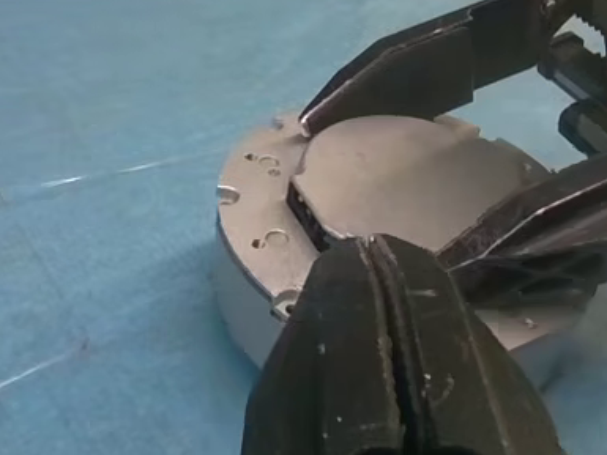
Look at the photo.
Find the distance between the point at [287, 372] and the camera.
68 millimeters
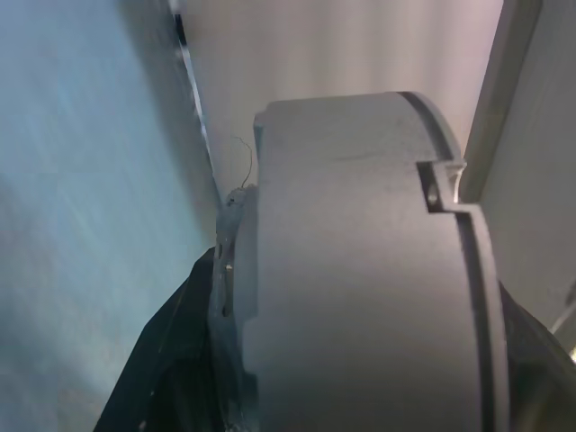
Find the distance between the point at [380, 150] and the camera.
66 millimeters
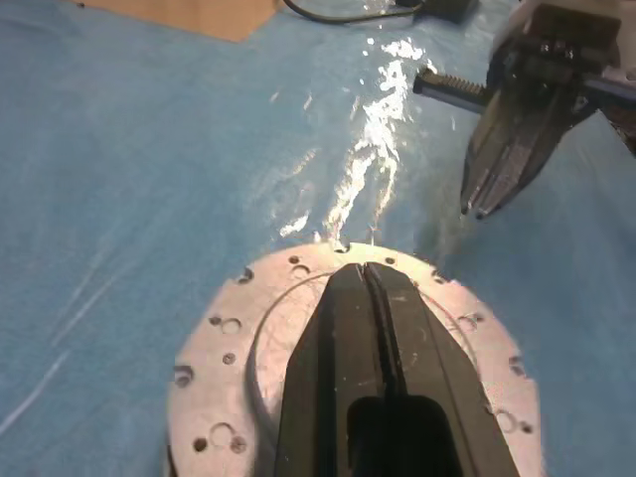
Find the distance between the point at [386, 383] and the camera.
63 millimeters
